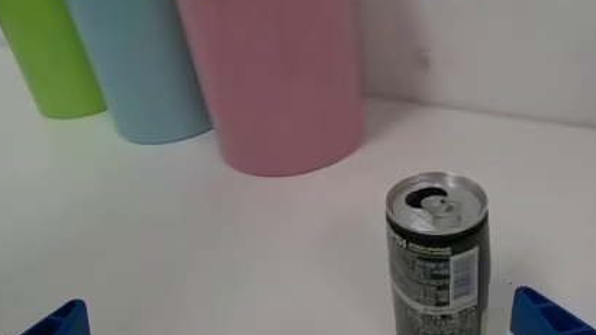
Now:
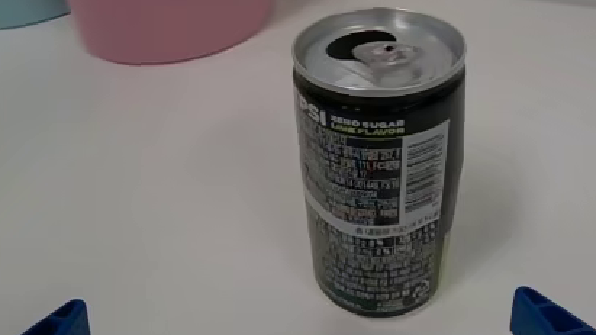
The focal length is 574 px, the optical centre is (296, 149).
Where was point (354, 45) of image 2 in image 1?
[422, 198]
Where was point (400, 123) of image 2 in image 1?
[448, 249]
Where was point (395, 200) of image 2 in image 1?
[446, 292]
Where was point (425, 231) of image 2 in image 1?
[468, 311]
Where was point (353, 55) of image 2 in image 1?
[421, 205]
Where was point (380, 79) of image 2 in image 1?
[437, 222]
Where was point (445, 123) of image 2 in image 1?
[476, 248]
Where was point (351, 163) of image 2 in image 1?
[420, 269]
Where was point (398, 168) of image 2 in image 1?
[448, 273]
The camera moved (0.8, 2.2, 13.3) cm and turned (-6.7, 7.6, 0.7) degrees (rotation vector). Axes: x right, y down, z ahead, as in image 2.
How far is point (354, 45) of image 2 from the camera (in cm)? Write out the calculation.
Same point in image 1: (422, 198)
Lens distortion: small
Without the rotation = (422, 198) rotated by (6.7, -7.6, -0.7) degrees = (344, 129)
Parallax in y = 129 - 45 = 84 px
Pixels from centre = 129 - 149 = -20 px
Depth = (focal length * move down - pixels from centre * move ahead) / parallax = (574 * 2.2 - (-20) * 13.3) / 84 = (1262.8 - (-266)) / 84 = 1528.8 / 84 = 18.2 cm
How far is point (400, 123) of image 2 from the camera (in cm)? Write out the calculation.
Same point in image 1: (448, 249)
Lens distortion: small
Without the rotation = (448, 249) rotated by (6.7, -7.6, -0.7) degrees = (368, 178)
Parallax in y = 178 - 123 = 55 px
Pixels from centre = 178 - 149 = 29 px
Depth = (focal length * move down - pixels from centre * move ahead) / parallax = (574 * 2.2 - 29 * 13.3) / 55 = (1262.8 - 385.7) / 55 = 877.1 / 55 = 15.9 cm
